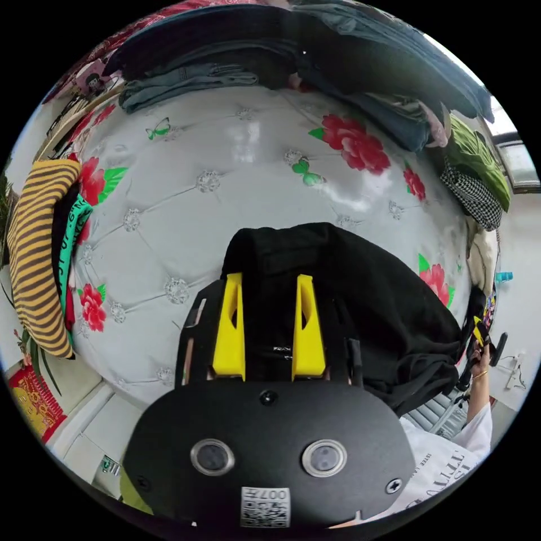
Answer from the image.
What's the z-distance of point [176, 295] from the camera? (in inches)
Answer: I'd say 6.8 inches.
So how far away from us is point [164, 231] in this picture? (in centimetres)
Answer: It's roughly 16.5 centimetres from the lens.
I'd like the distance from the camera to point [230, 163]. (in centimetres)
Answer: About 17.1 centimetres.
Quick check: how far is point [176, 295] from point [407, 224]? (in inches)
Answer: I'd say 15.1 inches.
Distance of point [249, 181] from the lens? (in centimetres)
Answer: 17.7 centimetres, roughly.
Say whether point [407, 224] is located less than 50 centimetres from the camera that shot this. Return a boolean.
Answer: True
